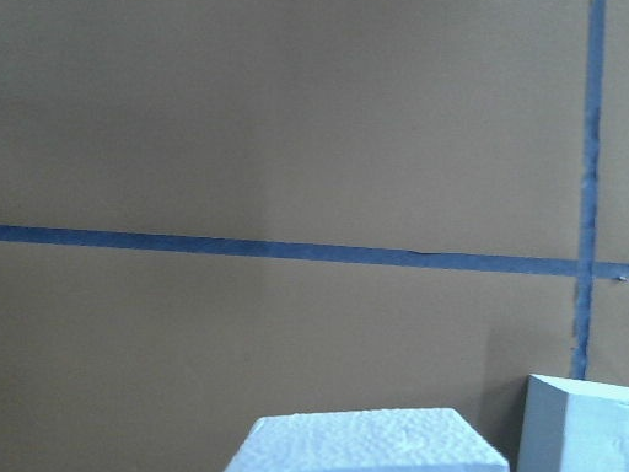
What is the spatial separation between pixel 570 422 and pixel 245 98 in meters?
0.255

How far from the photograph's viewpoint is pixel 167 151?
1.158ft

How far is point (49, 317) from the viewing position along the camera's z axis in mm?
347

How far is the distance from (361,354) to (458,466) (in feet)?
0.636

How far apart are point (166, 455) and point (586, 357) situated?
25.7cm

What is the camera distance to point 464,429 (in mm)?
172

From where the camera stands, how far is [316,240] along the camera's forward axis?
34.6 cm

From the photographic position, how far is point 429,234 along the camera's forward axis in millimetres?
344

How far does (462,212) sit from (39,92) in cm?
26.9

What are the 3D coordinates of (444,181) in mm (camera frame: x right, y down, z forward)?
(78, -33, 346)

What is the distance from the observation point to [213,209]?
0.349m

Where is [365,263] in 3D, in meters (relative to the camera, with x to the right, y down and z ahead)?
(0.031, 0.017, 0.344)

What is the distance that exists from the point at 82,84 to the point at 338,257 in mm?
190

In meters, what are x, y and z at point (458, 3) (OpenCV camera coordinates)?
(0.088, -0.142, 0.354)

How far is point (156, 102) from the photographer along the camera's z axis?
35.6 centimetres

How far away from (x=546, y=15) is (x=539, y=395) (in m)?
0.227

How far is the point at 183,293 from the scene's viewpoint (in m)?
0.345

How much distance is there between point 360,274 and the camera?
1.126 feet
